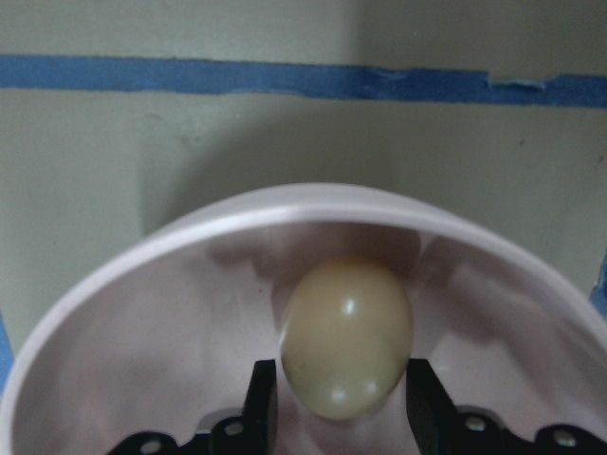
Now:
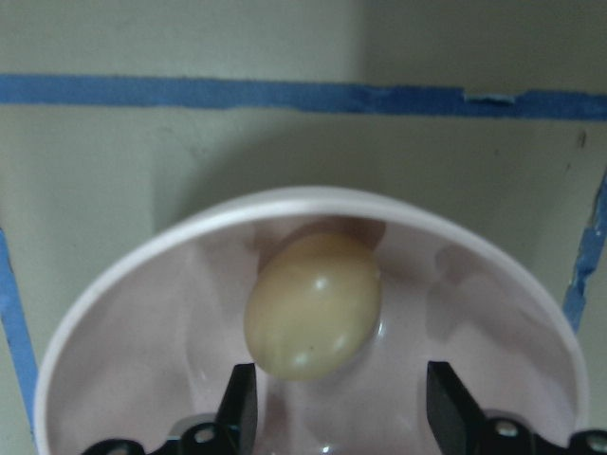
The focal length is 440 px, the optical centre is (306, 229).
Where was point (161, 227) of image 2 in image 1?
[150, 226]
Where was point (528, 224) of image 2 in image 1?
[553, 222]
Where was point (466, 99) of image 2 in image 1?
[490, 84]
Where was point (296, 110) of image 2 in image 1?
[300, 96]
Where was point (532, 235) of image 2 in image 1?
[557, 234]
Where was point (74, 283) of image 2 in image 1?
[57, 285]
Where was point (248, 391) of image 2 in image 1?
on the gripper
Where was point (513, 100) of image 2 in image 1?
[543, 86]
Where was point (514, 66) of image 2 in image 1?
[545, 47]
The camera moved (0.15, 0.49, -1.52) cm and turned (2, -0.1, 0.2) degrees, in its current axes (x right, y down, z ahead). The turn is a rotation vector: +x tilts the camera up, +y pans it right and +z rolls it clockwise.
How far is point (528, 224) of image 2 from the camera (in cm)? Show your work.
In image 1: (553, 222)
Lens distortion: small
Corrected for the turn = (553, 222) rotated by (-2, 0.1, -0.2) degrees = (554, 236)
Shift in x = 554 - 528 = 26 px
Pixels from centre = 554 - 306 = 248 px
Depth = (focal length × move right - pixels from centre × move ahead) / shift = (440 × 0.15 - 248 × (-1.52)) / 26 = (66 - (-376.96)) / 26 = 442.96 / 26 = 17.0 cm
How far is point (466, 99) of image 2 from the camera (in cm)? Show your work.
In image 1: (490, 84)
Lens distortion: small
Corrected for the turn = (490, 84) rotated by (-2, 0.1, -0.2) degrees = (488, 100)
Shift in x = 488 - 466 = 22 px
Pixels from centre = 488 - 306 = 182 px
Depth = (focal length × move right - pixels from centre × move ahead) / shift = (440 × 0.15 - 182 × (-1.52)) / 22 = (66 - (-276.64)) / 22 = 342.64 / 22 = 15.6 cm
